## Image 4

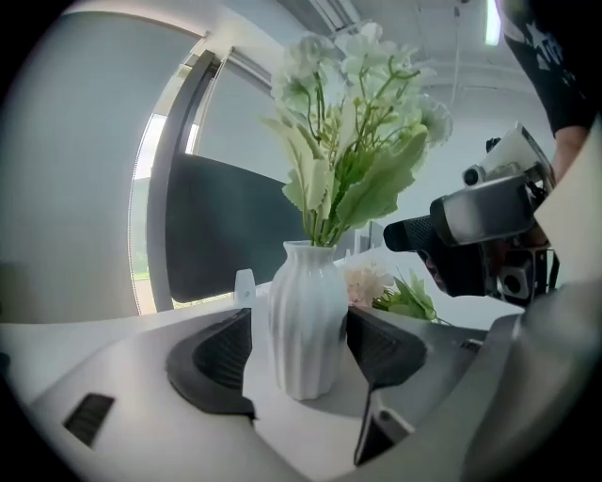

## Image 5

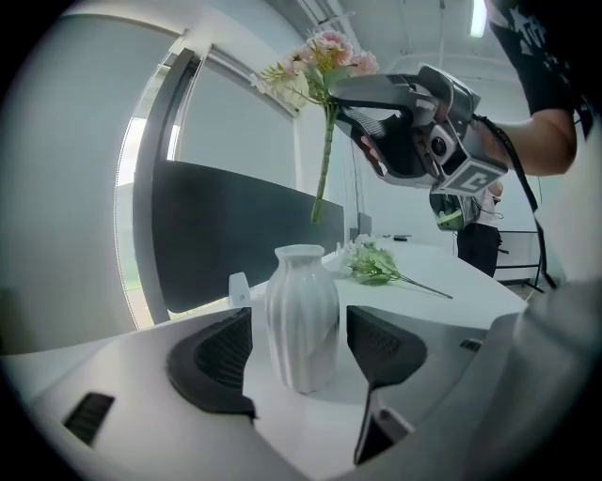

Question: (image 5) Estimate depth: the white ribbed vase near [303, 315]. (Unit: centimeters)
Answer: 8.3

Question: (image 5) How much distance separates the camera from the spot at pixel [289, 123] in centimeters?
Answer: 78.1

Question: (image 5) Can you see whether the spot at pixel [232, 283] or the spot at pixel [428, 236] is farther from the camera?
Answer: spot at pixel [428, 236]

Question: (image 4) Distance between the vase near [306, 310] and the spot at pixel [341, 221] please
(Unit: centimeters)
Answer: 5.3

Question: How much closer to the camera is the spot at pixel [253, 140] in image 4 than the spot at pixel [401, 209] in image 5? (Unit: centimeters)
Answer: 112.8

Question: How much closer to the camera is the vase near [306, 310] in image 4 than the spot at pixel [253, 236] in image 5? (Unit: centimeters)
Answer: 21.7

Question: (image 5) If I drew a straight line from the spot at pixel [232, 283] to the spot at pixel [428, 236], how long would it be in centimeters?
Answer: 221.3

